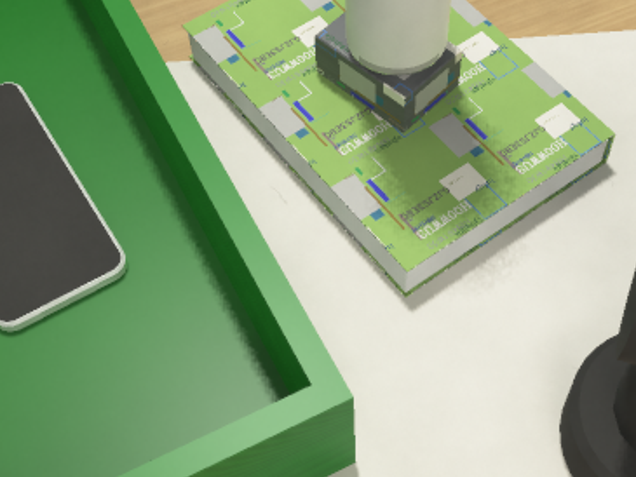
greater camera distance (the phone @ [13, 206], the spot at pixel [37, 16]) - The spot at pixel [37, 16]
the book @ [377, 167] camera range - 21.5 in
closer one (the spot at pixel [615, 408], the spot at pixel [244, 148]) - The spot at pixel [615, 408]
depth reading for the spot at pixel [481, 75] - 22.8 in
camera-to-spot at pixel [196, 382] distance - 20.1 in
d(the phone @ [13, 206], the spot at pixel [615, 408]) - 12.8 in
